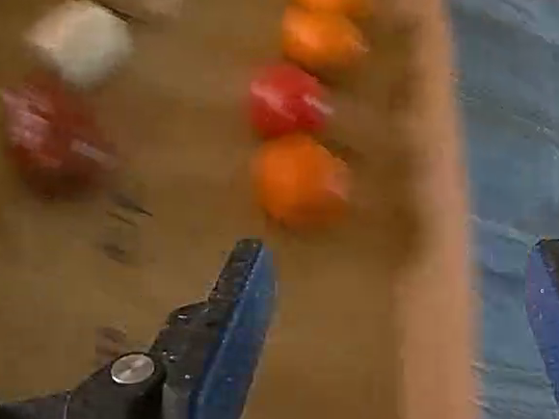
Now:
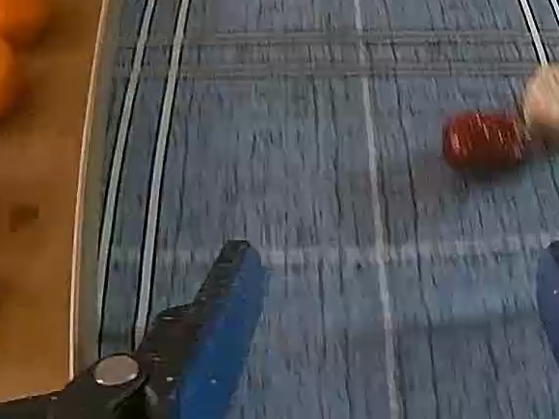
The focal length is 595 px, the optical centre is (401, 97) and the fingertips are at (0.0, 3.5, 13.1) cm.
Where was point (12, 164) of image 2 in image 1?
[339, 113]
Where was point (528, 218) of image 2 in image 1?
out of view
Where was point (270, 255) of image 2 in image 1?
[505, 230]
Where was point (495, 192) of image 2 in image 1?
out of view
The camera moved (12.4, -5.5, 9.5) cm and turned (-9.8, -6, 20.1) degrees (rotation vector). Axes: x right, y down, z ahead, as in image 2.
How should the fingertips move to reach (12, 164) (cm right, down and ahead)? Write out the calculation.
Match in image 1: (339, 113)
Lens distortion: too large to triangulate
Depth ≈ 16.6 cm
Right of the camera ≈ -12.9 cm
Down from the camera ≈ 2.2 cm
From the fingertips = (right, down, depth) - fingertips = (-12.9, 2.2, 16.6) - (0.0, 3.5, 13.1) = (-12.9, -1.3, 3.5) cm
Would closing now pinch that exact spot? no
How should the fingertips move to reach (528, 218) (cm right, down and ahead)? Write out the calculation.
Match in image 1: out of view, so can't triangulate
Depth ≈ 18.6 cm
Right of the camera ≈ 4.1 cm
Down from the camera ≈ 3.9 cm
From the fingertips = (right, down, depth) - fingertips = (4.1, 3.9, 18.6) - (0.0, 3.5, 13.1) = (4.1, 0.4, 5.5) cm
Would closing now pinch that exact spot? no
